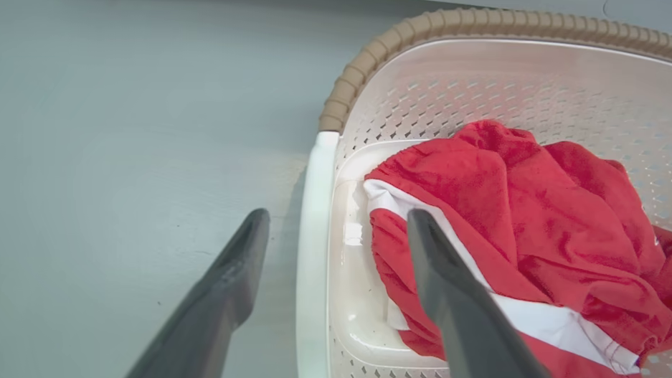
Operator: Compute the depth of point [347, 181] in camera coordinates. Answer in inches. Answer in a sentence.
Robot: The estimated depth of point [347, 181] from the camera is 9.8 inches.
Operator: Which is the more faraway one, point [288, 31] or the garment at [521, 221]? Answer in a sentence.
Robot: Of point [288, 31] and the garment at [521, 221], the more distant from the viewpoint is point [288, 31].
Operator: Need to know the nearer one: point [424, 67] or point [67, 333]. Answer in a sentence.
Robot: Measured from the camera, the closer of point [424, 67] and point [67, 333] is point [424, 67].
